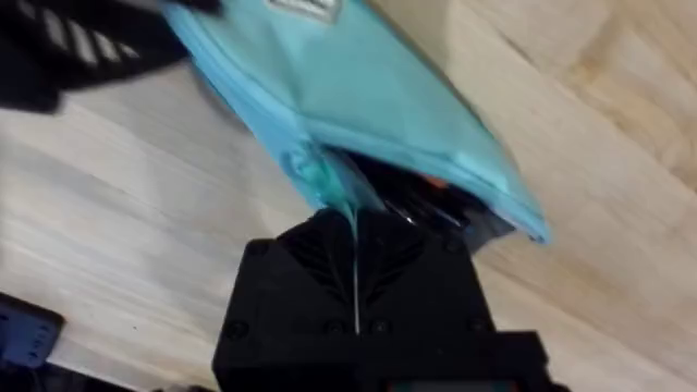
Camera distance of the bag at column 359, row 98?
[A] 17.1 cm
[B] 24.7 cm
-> A
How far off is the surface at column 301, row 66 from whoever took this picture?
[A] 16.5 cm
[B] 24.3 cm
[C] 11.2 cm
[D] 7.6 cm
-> A
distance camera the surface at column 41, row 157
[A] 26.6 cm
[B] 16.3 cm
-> A
